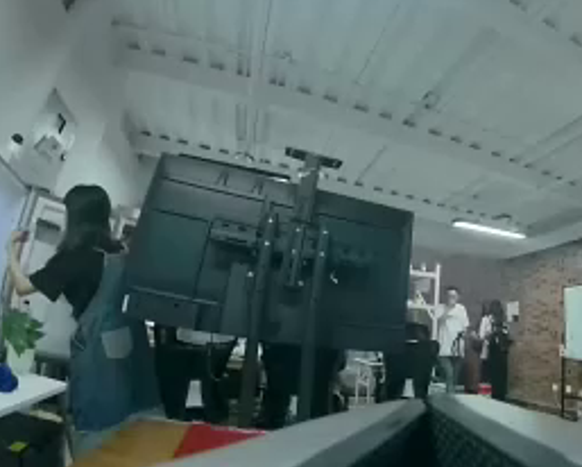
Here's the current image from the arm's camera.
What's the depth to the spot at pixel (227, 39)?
Approximately 8.5 feet

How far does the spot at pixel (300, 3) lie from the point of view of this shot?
Approximately 6.9 feet

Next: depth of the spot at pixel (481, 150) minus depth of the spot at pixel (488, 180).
Approximately -1.9 feet

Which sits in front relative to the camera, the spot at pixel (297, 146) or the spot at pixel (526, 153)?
The spot at pixel (526, 153)

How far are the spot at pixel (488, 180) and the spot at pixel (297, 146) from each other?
Approximately 7.8 feet

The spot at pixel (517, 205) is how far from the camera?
Approximately 13.7 feet

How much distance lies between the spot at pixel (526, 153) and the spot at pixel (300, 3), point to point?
Approximately 8.8 feet

